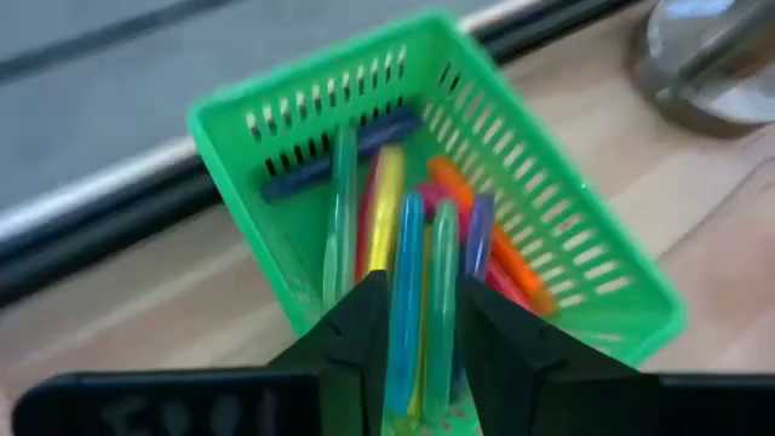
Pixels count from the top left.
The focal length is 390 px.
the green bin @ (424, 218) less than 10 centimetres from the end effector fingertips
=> yes
